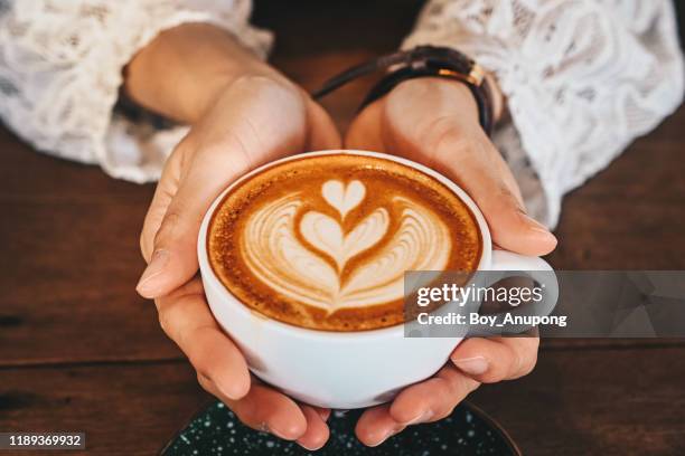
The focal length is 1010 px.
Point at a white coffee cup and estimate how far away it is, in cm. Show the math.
Pixel: (339, 352)
Edge pixels: (238, 345), (554, 292)
Size in pixels = √((554 − 238)² + (345 − 292)²) = 320 px
Physical size ≈ 11.6 cm
Depth = focal length × physical size ÷ size in pixels = 1010 × 11.6 ÷ 320 = 36.6 cm
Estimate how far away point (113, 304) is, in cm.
46.6
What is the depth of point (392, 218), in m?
0.407
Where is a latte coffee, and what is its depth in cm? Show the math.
Pixel: (337, 240)
Edge pixels: (207, 252), (478, 227)
Size in pixels = √((478 − 207)² + (252 − 227)²) = 272 px
Physical size ≈ 10.7 cm
Depth = focal length × physical size ÷ size in pixels = 1010 × 10.7 ÷ 272 = 39.7 cm
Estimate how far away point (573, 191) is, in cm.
53.7
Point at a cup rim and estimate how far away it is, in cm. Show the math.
Pixel: (311, 332)
Edge pixels: (204, 278), (481, 214)
Size in pixels = √((481 − 204)² + (278 − 214)²) = 284 px
Physical size ≈ 10.7 cm
Depth = focal length × physical size ÷ size in pixels = 1010 × 10.7 ÷ 284 = 38.1 cm
